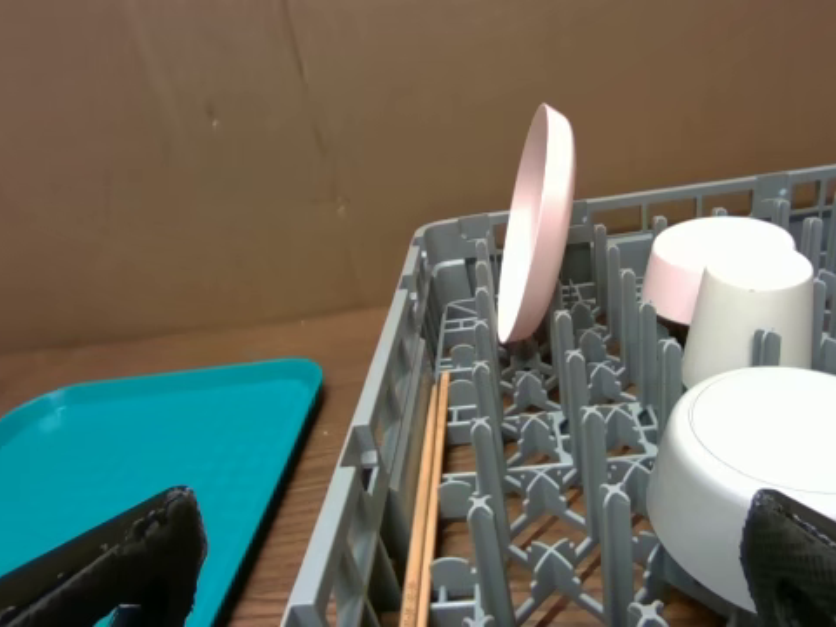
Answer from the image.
**Am I to the right of the thin wooden stick seen at (x=443, y=397), meaning I should slide left? Yes or no?**
yes

**sideways move needed to align with the small white cup seen at (x=756, y=286), in inches?**
right: 6.1

**Along the line the hand is pointing, how far ahead of the fingertips does the small white cup seen at (x=756, y=286) lie, in inches? Number only.**
8.4

**In this picture, the pink bowl seen at (x=532, y=298) is left of the gripper or right?**
right

**How far ahead of the fingertips is the pink bowl seen at (x=532, y=298), measured along the gripper's pointing direction, in inches? Number only.**
10.7

